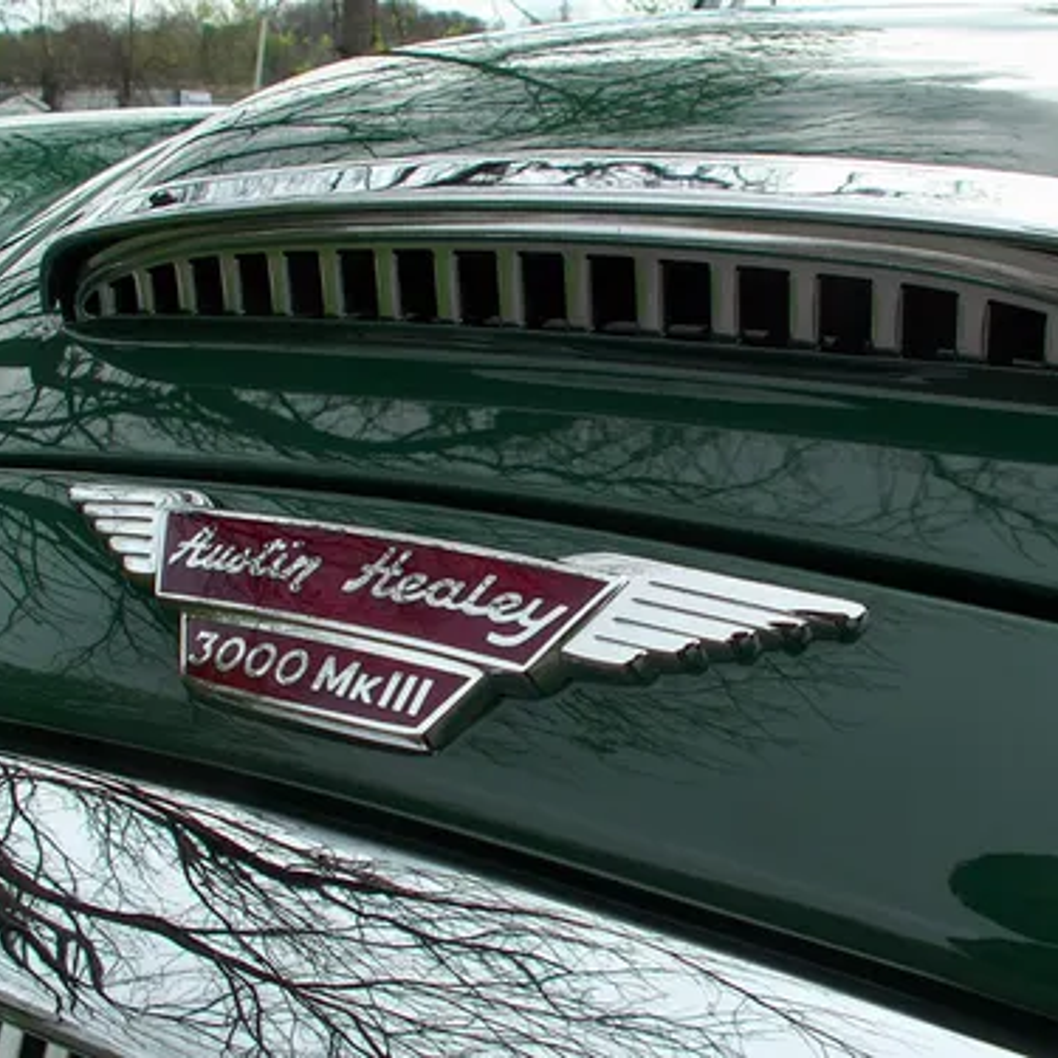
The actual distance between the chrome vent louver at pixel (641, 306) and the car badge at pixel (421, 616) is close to 118 millimetres.
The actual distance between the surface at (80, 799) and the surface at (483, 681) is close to 114 millimetres.
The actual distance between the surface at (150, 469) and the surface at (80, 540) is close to 30 millimetres.
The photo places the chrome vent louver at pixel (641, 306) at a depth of 636 millimetres.
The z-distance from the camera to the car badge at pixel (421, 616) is 579 millimetres.
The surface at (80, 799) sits 589 millimetres from the camera.
